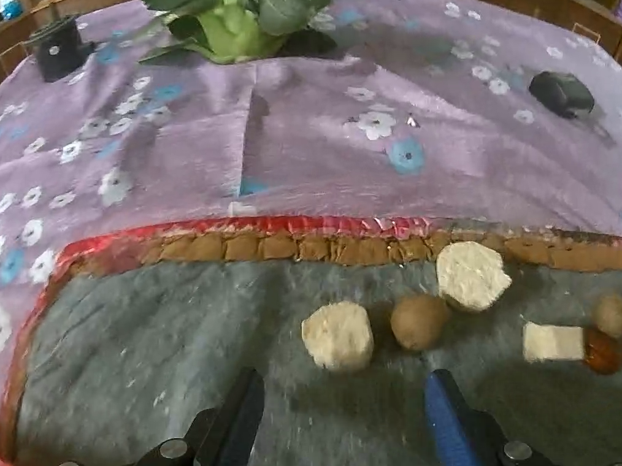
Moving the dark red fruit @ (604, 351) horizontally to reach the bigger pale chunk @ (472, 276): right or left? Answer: Left.
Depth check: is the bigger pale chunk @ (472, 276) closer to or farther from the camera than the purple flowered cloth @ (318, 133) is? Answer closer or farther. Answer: Closer.
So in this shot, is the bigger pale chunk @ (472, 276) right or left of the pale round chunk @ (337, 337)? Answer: Right.
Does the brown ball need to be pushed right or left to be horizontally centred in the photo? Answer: Left.
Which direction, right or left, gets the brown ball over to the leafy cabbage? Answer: Left.
